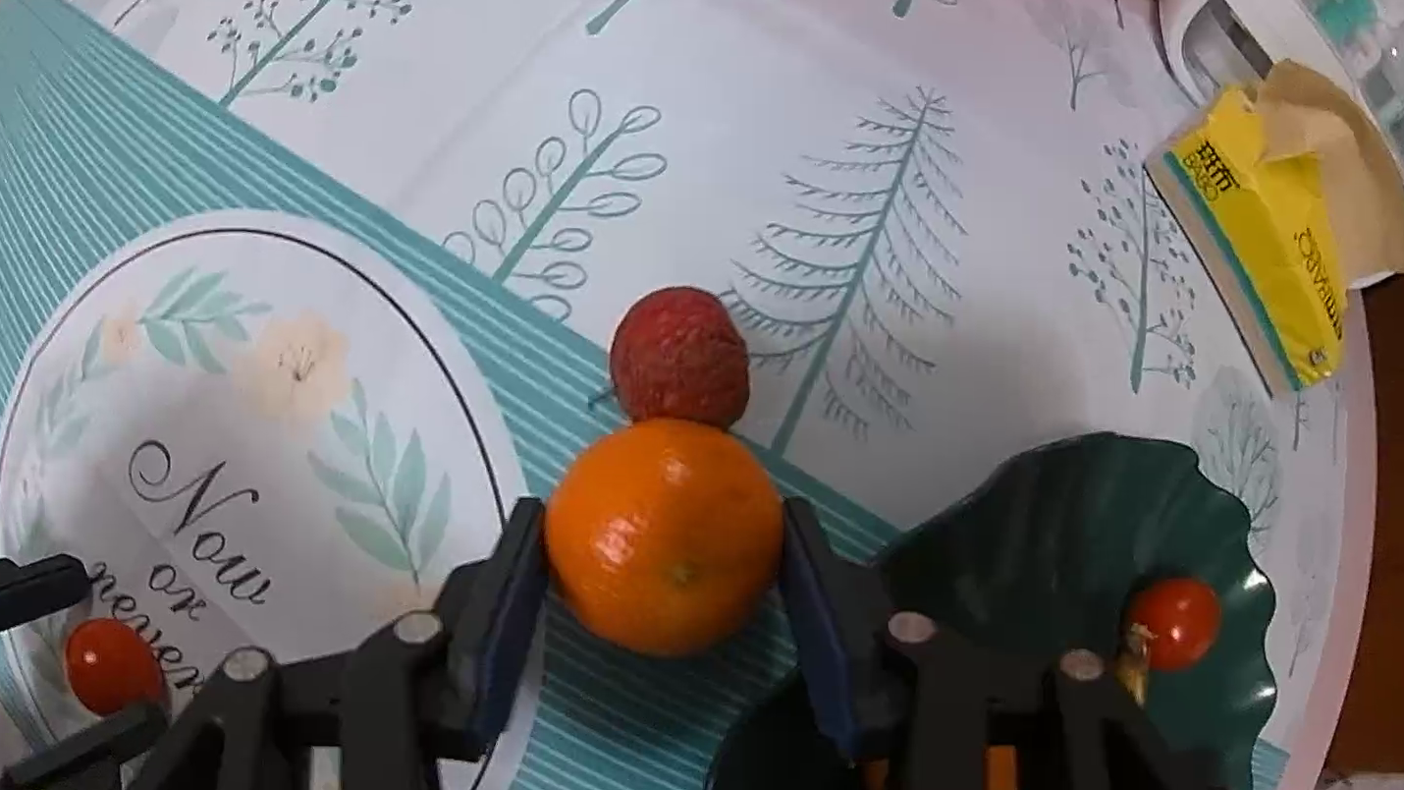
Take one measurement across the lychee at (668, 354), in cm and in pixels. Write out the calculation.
True size ≈ 2.9 cm
Edges: (608, 349), (749, 362)
Apparent size = √((749 − 608)² + (362 − 349)²) = 142 px
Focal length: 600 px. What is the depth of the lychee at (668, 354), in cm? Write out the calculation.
Depth = focal length × true size / apparent size = 600 × 2.9 / 142 = 12.3 cm
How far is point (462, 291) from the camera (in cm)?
14.3
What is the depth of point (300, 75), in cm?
15.7
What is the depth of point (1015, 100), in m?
0.20
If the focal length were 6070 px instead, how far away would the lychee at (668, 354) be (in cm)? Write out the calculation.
Depth = focal length × true size / apparent size = 6070 × 2.9 / 142 = 124.0 cm
